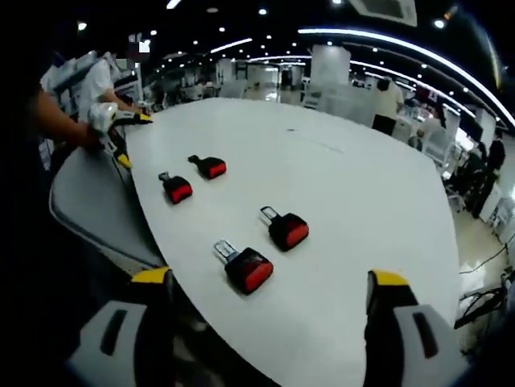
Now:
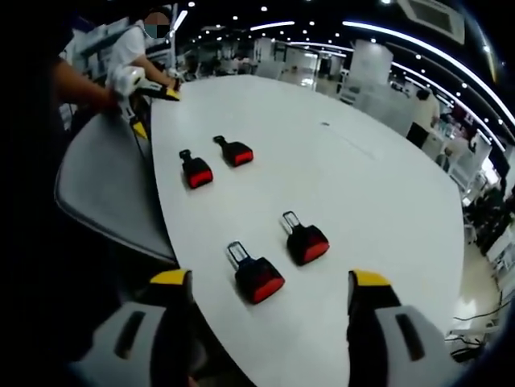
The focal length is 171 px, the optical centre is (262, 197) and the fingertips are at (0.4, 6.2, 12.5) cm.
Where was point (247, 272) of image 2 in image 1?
[236, 264]
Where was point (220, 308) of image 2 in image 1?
[215, 302]
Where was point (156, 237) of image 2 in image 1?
[146, 249]
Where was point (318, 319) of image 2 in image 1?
[313, 299]
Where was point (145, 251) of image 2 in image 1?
[137, 260]
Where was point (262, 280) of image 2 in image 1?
[251, 269]
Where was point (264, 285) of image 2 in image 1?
[253, 272]
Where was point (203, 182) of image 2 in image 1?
[184, 196]
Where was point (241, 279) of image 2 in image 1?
[230, 272]
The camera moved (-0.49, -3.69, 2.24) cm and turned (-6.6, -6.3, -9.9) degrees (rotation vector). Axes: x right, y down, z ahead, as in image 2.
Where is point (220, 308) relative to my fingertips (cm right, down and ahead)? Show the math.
Match in image 1: (215, 302)
Lens distortion: too large to triangulate
Depth by eye ≈ 17.7 cm
Right of the camera ≈ -5.2 cm
Down from the camera ≈ 13.9 cm
From the fingertips = (right, down, depth) − fingertips = (-5.2, 13.9, 17.7) − (0.4, 6.2, 12.5) = (-5.6, 7.7, 5.2) cm
Between the fingers? no
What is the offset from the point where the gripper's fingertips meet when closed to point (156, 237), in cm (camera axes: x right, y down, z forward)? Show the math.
Match in image 1: (146, 249)
Lens distortion: significant, but it mostly cancels in the depth
With the camera's turn undone = (146, 249) rotated by (6.6, 6.3, 9.9) degrees = (169, 208)
Disparity in y = 208 − 237 = -29 px
Pixels from centre = 208 − 197 = 11 px
Depth = (focal length × move down − pixels from centre × move ahead) / disparity = (171 × (-3.69) − 11 × 2.24) / (-29) = (-630.99 − 24.64) / (-29) = -655.63 / (-29) = 22.6 cm
Right of the camera ≈ -16.7 cm
Down from the camera ≈ 6.3 cm
From the fingertips = (right, down, depth) − fingertips = (-16.7, 6.3, 22.6) − (0.4, 6.2, 12.5) = (-17.1, 0.1, 10.1) cm
Between the fingers? no
